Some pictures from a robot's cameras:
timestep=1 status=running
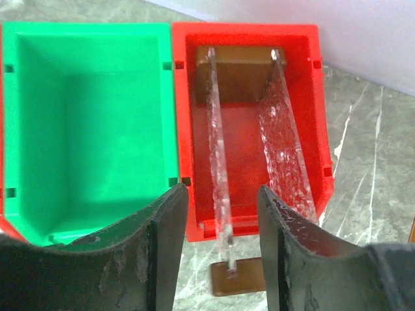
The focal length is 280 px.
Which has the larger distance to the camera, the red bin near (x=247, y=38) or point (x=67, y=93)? Point (x=67, y=93)
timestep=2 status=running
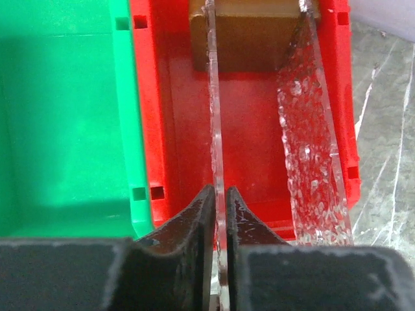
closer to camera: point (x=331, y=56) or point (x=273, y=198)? Point (x=331, y=56)
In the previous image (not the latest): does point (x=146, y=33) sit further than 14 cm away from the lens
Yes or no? Yes
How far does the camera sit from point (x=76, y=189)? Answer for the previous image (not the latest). Approx. 28.1 cm
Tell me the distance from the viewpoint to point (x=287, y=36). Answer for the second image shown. Approx. 17.1 cm
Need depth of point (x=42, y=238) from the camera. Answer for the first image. Approx. 23.1 cm
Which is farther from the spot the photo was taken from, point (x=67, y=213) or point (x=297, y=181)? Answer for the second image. Point (x=67, y=213)
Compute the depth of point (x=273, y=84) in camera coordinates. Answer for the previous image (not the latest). Approx. 23.5 cm
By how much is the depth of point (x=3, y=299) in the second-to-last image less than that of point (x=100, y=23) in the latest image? 16.2 cm
